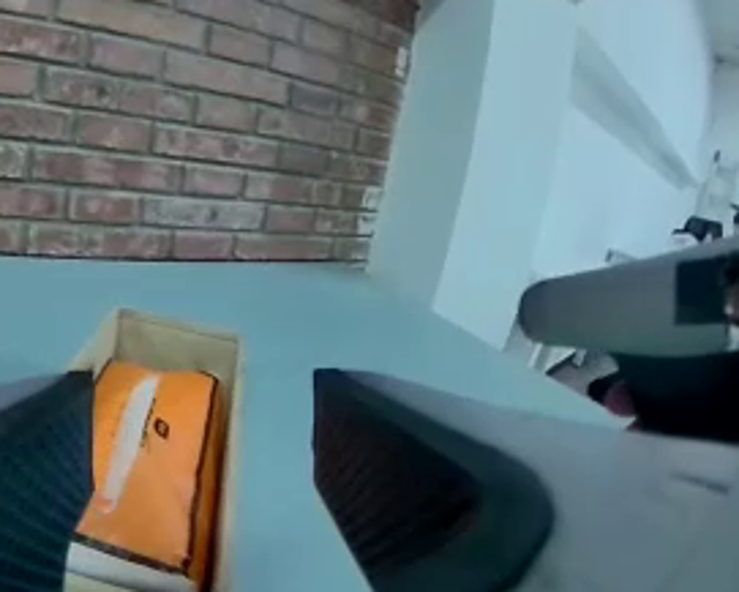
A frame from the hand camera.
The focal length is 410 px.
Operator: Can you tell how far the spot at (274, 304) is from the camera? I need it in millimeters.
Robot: 629
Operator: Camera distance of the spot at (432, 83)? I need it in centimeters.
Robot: 81.9
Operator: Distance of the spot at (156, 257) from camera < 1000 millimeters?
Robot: yes
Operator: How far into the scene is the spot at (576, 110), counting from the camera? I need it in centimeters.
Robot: 158.6
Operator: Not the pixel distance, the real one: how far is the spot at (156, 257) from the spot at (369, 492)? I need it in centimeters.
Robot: 63.9
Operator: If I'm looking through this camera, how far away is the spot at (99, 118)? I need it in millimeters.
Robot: 457
